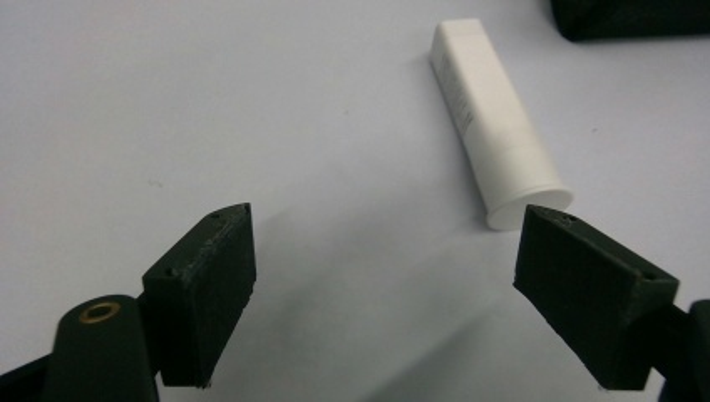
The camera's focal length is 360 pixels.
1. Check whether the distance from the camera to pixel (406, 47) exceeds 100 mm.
Yes
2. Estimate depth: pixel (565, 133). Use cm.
About 14.9 cm.
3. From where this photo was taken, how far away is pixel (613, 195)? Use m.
Roughly 0.135 m from the viewpoint.
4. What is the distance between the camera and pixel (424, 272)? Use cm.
12.1 cm, roughly.
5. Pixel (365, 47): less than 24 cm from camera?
Yes
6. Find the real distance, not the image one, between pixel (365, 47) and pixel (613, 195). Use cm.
Roughly 12.3 cm.
